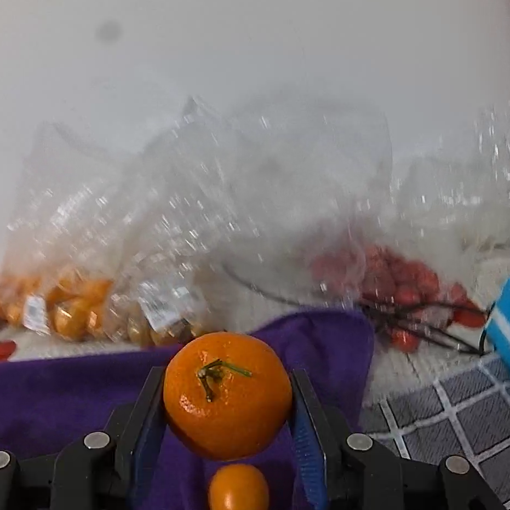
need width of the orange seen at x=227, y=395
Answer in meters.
0.039 meters
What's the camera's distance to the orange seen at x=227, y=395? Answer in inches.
3.6 inches
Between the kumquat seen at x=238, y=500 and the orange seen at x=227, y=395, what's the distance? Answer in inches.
3.5 inches
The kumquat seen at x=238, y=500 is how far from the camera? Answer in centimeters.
14.2 centimeters
